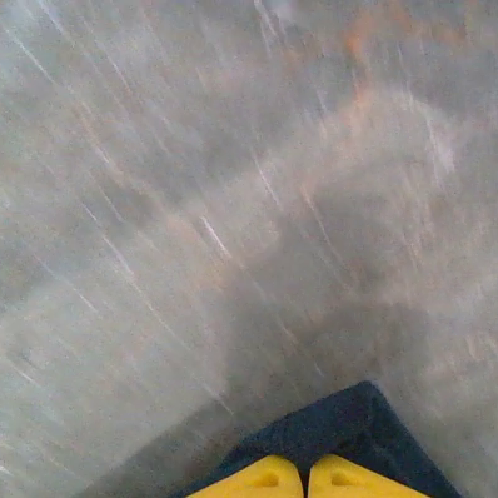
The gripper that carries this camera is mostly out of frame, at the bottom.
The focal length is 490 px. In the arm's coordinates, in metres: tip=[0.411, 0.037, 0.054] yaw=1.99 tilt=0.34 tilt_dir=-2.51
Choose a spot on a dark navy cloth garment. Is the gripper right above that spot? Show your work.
Dark navy cloth garment: at (352, 424)
Spot straight below the gripper: (317, 440)
Gap right in the picture ≈ 0.008 m
Gap up in the picture ≈ 0.001 m
Picture right, in the arm's axes = (cos(yaw), sin(yaw)) = (cos(1.99), sin(1.99)) = (-0.407, 0.913)
Picture up, in the arm's axes = (-sin(yaw), cos(yaw)) = (-0.913, -0.407)
Move = gap right × picture right + gap up × picture up = 0.008 × (-0.407, 0.913) + 0.001 × (-0.913, -0.407) = (-0.004, 0.007) m
Goal = tip + move = (0.411, 0.037) + (-0.004, 0.007) = (0.407, 0.044) m
Length of the move = √((-0.004)² + 0.007²) = 0.008 m
Lined up (within 0.02 m)? 0.008 < 0.02, so yes
